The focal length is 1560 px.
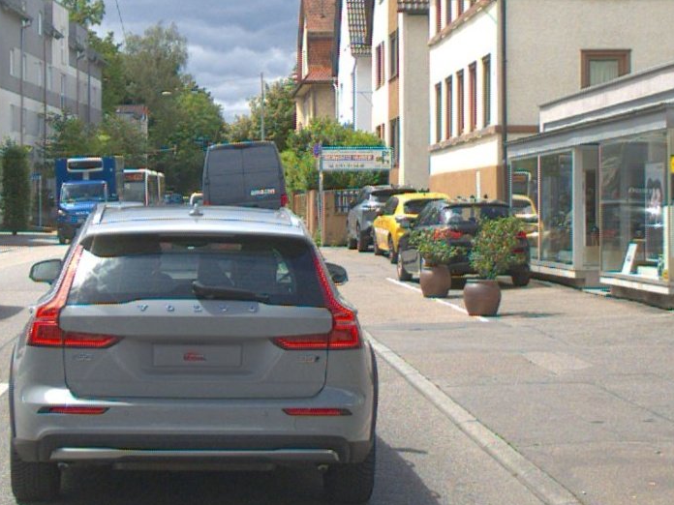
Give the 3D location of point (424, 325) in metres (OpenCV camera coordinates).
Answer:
(1.07, 0.85, 19.26)

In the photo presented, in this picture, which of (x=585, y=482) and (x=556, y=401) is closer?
(x=585, y=482)

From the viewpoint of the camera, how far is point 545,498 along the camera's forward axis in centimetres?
839

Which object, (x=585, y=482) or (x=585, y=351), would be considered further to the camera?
(x=585, y=351)

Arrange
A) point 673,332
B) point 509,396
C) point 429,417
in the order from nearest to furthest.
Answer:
1. point 429,417
2. point 509,396
3. point 673,332

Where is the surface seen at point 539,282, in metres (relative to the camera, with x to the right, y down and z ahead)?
(3.43, 0.48, 26.91)

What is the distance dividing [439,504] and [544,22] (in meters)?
27.6

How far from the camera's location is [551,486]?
336 inches

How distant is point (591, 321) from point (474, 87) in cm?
2007

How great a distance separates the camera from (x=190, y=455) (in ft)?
23.1

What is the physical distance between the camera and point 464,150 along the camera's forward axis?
39635 millimetres

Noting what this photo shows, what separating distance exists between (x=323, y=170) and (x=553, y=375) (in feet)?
104

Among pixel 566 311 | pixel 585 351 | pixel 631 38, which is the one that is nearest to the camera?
pixel 585 351

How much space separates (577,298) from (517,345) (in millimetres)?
6873

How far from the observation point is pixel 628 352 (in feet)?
50.9

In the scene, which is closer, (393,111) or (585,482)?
(585,482)

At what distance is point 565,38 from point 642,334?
1844 centimetres

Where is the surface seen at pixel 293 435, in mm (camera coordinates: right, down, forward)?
(-197, 793, 7115)

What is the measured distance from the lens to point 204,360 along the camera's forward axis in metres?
7.23

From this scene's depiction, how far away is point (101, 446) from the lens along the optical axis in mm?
6989

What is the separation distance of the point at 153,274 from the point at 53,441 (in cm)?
122

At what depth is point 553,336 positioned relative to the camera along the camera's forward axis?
691 inches

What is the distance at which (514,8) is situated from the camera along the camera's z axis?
34843 millimetres
